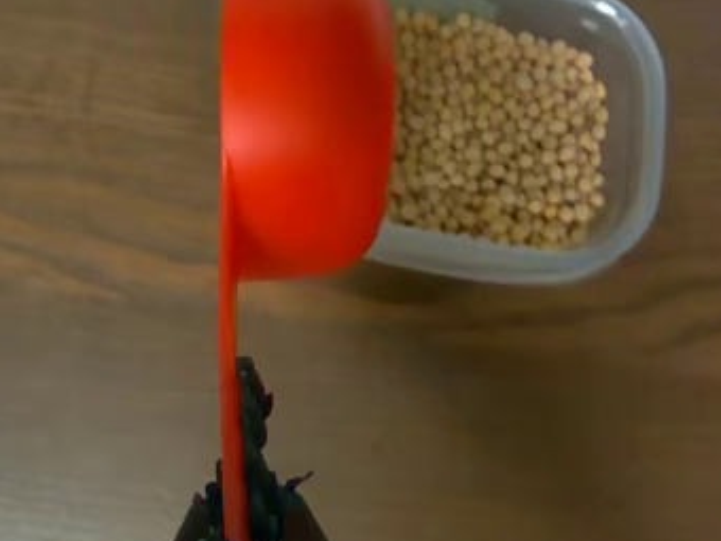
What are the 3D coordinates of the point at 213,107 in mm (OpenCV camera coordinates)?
(-69, -76, 317)

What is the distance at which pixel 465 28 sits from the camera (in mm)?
291

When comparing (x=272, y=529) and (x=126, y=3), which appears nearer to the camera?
(x=272, y=529)

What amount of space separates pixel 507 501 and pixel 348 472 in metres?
0.071

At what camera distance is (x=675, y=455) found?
335mm

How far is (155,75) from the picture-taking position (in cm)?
31.3

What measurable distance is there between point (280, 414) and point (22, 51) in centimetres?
20.4

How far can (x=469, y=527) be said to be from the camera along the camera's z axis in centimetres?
30.5

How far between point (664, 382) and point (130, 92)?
0.915 feet

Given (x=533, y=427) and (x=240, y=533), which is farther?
(x=533, y=427)

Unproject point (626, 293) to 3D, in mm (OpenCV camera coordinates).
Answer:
(120, 12, 347)

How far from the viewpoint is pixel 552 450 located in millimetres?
321

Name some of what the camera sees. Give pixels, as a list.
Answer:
- clear rounded-rectangular plastic tub [628, 119]
- red plastic measuring scoop [304, 109]

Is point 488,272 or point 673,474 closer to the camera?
point 488,272

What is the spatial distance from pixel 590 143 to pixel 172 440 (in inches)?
8.18

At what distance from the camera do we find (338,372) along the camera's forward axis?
0.305 m

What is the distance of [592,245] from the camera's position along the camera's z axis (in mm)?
269

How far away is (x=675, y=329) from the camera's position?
34.9 centimetres
